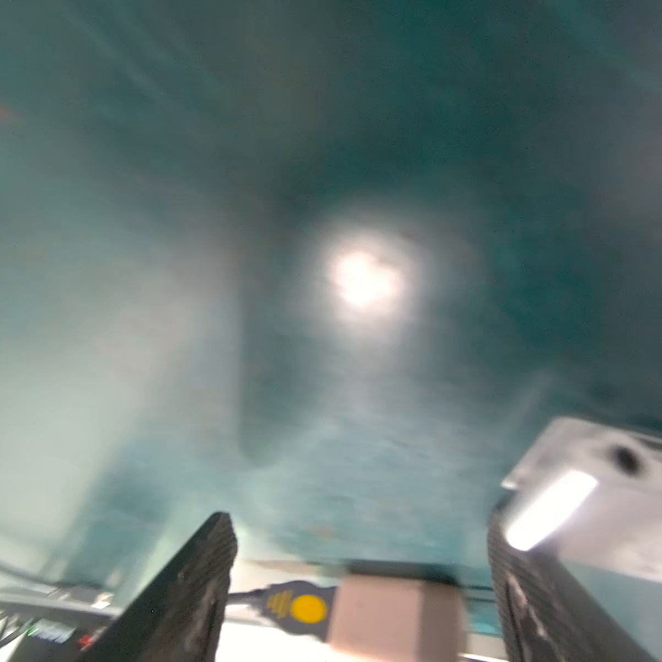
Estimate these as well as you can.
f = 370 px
Input: How far across, left or right, is the pink adapter at <393, 619> from the jaws (inches)?
Output: right 0.4 inches
